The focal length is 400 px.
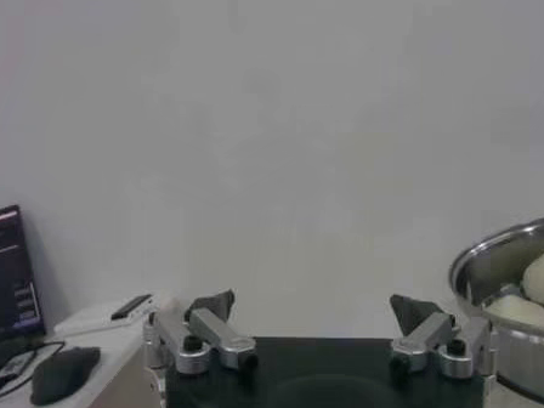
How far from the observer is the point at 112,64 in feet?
2.38

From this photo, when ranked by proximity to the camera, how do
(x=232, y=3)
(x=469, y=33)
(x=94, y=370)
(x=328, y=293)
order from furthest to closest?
(x=328, y=293) > (x=232, y=3) > (x=469, y=33) > (x=94, y=370)

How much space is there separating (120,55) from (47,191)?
0.979 ft

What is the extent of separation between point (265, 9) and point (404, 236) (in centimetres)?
45.0

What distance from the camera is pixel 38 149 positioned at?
782 mm

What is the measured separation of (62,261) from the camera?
2.671ft

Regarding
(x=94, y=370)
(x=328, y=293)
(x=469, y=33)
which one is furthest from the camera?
(x=328, y=293)

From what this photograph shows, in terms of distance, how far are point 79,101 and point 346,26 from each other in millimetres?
496

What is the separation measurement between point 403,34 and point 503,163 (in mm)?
265

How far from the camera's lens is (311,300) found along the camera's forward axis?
73.6 cm

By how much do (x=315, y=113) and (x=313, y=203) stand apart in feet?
0.51

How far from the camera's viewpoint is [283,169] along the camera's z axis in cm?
70.1

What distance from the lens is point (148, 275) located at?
2.579 ft

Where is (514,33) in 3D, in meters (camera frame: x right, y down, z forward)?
(0.377, -0.265, 0.591)

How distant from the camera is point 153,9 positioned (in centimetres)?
69.3

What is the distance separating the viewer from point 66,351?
55.5 centimetres

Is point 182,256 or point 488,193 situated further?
point 182,256

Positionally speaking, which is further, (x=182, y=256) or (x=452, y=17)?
(x=182, y=256)

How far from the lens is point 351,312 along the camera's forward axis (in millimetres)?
726

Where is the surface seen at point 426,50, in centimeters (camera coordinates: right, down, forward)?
(24.8, -24.6, 62.1)

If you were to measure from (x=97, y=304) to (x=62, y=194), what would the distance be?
224 millimetres

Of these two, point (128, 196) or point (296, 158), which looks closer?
point (296, 158)

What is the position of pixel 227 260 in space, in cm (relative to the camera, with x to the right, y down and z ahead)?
(-8.1, 10.5, 75.1)
